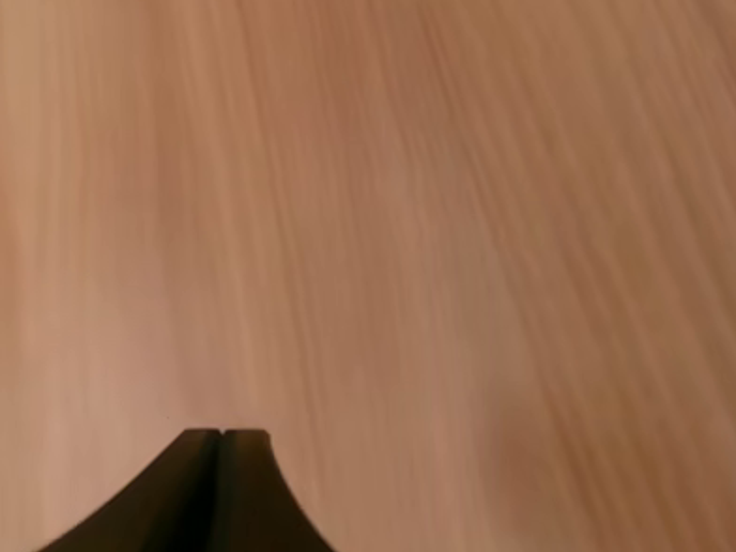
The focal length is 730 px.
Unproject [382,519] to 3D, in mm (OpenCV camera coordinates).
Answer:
(3, 65, 196)

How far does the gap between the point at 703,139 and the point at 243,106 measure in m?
0.137

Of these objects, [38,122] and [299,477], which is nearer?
[299,477]

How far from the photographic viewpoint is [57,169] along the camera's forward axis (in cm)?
27.6

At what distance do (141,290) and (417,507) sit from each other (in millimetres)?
119

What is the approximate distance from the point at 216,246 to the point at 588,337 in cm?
11.7

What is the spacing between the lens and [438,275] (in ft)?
0.652

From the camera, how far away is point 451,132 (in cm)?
20.4

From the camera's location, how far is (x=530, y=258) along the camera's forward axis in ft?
0.619

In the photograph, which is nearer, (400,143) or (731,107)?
(731,107)

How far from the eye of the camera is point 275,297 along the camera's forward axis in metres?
0.221

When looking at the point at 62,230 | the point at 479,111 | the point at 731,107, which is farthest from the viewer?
the point at 62,230

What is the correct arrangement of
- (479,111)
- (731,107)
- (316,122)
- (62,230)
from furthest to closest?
(62,230) → (316,122) → (479,111) → (731,107)

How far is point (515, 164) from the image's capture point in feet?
0.637

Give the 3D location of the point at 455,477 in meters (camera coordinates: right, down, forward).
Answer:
(0.022, 0.051, 0.189)

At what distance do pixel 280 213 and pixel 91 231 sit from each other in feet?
0.274

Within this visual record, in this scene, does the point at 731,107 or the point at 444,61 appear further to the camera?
the point at 444,61

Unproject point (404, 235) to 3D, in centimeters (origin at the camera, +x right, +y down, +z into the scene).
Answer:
(1.0, -1.1, 20.5)

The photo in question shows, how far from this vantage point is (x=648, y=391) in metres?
0.171

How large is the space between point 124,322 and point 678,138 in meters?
0.178

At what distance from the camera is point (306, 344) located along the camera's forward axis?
21.3 cm

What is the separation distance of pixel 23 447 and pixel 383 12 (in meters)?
0.200

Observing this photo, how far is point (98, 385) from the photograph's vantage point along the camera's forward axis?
0.815 ft
